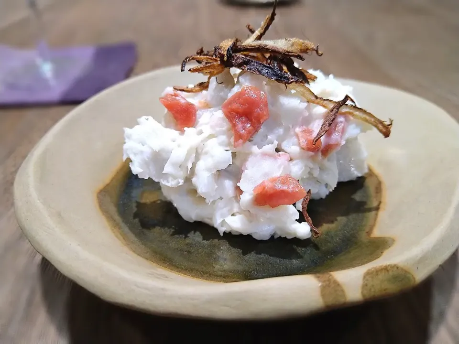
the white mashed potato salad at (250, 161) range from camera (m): 0.189
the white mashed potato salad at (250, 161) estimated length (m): 0.078
